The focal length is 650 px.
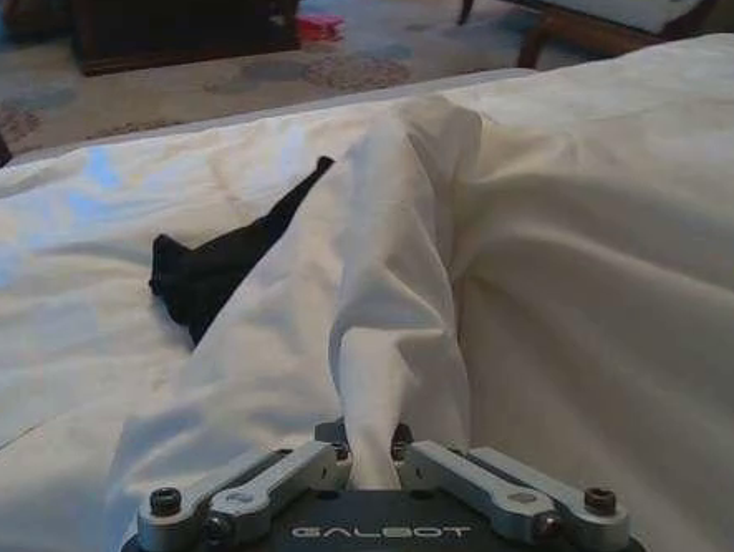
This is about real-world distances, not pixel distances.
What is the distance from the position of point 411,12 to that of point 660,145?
3765 millimetres

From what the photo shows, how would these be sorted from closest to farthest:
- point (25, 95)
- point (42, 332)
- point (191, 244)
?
point (42, 332), point (191, 244), point (25, 95)

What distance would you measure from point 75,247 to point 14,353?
0.17m

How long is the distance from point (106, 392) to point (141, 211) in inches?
12.08

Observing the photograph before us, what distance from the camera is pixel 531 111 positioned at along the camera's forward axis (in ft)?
3.55

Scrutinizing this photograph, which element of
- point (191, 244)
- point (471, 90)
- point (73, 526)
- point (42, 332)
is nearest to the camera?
point (73, 526)

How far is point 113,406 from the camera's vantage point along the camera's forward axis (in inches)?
20.60

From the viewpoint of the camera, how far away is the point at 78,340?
0.59m

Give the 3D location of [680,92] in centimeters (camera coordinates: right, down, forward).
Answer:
(55.7, -32.8, 118.9)

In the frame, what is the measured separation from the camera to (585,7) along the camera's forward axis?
10.751 feet

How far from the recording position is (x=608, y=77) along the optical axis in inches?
50.31

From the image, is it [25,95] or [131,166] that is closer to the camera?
[131,166]

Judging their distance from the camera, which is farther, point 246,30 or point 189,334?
point 246,30

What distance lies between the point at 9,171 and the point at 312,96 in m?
2.23

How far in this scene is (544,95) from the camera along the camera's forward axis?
1183 millimetres

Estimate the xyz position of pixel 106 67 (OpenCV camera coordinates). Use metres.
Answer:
(-1.321, -1.063, 3.219)

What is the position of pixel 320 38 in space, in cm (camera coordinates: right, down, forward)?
(-27.0, -136.7, 373.9)

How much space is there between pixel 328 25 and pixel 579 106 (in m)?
2.89

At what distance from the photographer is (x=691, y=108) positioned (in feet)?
3.65

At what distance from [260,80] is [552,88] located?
7.316 feet

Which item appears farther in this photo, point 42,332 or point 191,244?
point 191,244

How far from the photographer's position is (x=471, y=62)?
3.49 m

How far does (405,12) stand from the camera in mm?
4404
